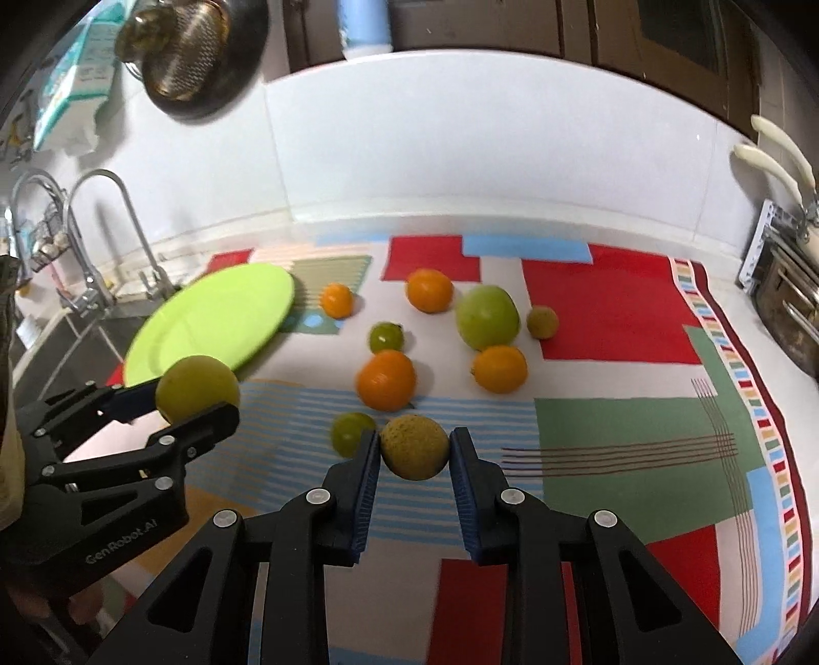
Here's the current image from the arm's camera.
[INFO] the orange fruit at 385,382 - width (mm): 36
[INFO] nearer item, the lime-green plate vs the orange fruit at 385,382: orange fruit
